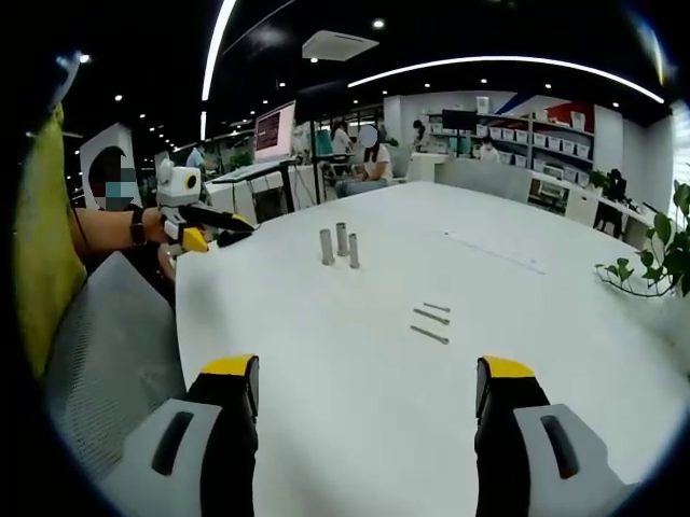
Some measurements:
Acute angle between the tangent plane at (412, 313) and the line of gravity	90°
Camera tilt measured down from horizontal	28°
